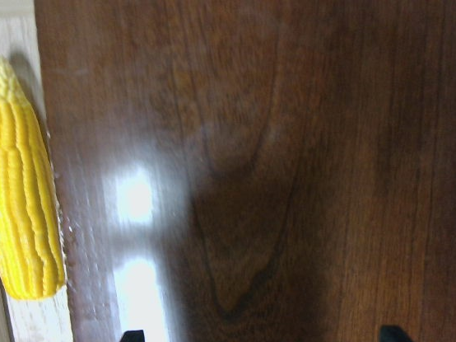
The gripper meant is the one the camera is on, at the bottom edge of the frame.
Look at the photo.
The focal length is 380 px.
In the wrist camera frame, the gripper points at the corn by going up.
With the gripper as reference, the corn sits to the left.
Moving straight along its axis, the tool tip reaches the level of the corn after 11.5 cm.
